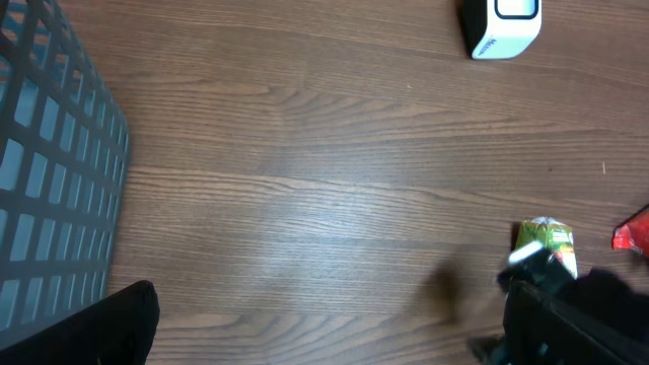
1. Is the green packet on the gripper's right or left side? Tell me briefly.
The answer is right.
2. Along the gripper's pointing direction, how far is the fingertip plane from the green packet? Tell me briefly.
28.7 cm along the approach axis.
